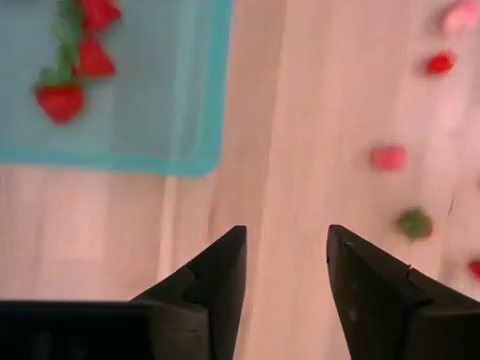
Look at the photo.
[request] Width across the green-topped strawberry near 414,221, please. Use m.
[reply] 0.038 m
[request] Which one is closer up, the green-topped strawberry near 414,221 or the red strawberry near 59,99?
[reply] the red strawberry
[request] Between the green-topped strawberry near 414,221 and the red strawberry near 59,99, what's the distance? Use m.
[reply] 0.354 m
